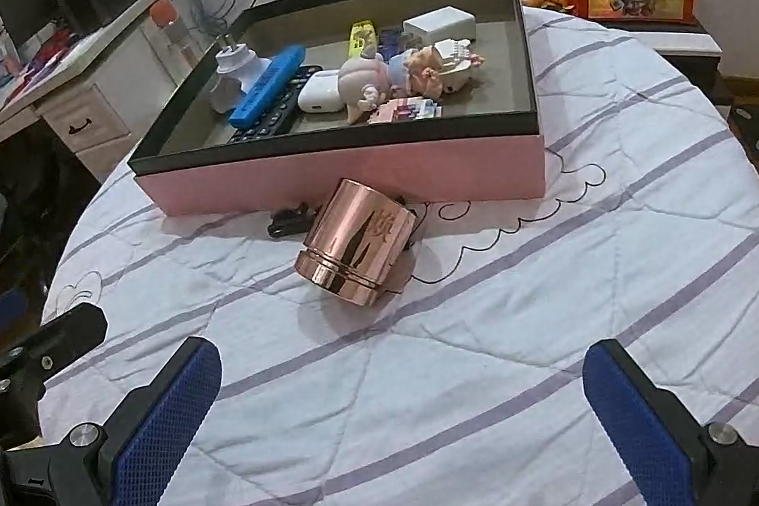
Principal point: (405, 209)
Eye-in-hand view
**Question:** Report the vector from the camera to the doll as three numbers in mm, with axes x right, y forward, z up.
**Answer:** [1, 280, 99]

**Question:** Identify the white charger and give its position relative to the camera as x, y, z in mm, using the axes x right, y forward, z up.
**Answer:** [34, 332, 162]

